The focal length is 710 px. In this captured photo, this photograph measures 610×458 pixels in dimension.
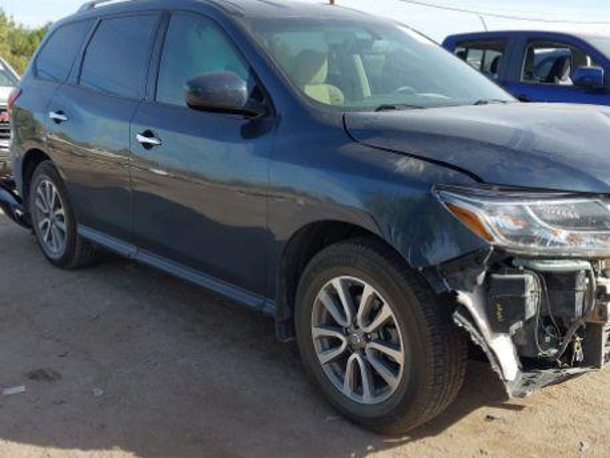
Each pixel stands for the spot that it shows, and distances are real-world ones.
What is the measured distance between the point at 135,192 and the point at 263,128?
1226 millimetres

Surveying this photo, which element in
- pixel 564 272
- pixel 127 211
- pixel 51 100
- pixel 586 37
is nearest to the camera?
pixel 564 272

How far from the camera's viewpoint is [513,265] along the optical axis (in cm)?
259

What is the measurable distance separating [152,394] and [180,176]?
1162 mm

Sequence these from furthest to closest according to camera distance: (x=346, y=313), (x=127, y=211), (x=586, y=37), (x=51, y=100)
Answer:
(x=586, y=37) > (x=51, y=100) > (x=127, y=211) > (x=346, y=313)

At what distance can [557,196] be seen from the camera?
2.61 m

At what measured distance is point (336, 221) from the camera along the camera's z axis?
10.4 feet

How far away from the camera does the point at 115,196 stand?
458 centimetres

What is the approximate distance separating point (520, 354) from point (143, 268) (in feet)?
11.8

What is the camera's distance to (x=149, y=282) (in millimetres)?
5266

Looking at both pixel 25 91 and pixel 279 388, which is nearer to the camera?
pixel 279 388

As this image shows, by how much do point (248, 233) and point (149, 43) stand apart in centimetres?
156

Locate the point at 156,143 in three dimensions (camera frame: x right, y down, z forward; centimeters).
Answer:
(-83, -48, 407)

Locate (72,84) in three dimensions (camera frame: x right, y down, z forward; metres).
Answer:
(-1.63, -1.01, 5.13)

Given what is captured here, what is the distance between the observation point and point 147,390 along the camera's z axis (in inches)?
142

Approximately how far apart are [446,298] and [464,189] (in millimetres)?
453

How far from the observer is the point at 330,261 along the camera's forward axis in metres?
3.11

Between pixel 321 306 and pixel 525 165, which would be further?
pixel 321 306

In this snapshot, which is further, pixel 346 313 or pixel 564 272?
pixel 346 313

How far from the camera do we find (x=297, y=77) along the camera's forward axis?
352 centimetres

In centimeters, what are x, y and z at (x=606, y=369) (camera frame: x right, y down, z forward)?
(161, 75, 369)

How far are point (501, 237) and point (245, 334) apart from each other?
214 cm

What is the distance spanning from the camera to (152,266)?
4.38 metres
